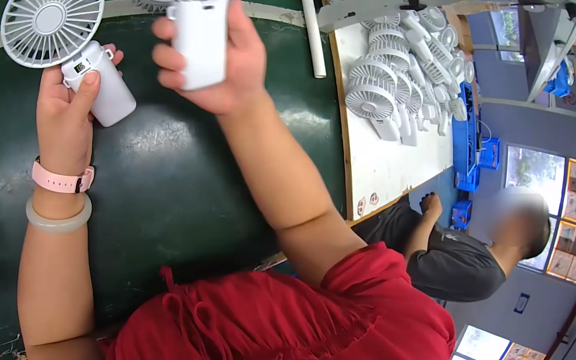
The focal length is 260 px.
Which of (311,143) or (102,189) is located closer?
(102,189)

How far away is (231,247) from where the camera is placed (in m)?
0.370

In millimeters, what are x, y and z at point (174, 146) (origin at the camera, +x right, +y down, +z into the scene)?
(-138, -45, 295)

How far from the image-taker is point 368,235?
0.822m

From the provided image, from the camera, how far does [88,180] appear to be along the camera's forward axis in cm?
20.1

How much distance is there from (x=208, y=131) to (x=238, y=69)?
0.412 feet

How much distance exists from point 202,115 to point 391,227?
737 millimetres

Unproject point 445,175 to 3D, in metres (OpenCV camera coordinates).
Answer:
(2.008, -0.117, 2.861)

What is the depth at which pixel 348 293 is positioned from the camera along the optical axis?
0.224m

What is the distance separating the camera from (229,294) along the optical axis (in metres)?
0.215

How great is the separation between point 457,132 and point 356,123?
0.729 meters

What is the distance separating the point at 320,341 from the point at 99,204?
272mm

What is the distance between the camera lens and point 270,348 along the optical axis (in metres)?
0.175

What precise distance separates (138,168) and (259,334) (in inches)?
8.84

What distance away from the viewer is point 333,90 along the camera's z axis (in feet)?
1.512

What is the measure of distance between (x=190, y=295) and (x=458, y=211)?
12.697 ft

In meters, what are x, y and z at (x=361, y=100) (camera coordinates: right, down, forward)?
(0.125, -0.138, 0.416)

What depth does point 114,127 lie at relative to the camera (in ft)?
0.823

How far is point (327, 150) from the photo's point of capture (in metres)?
0.469
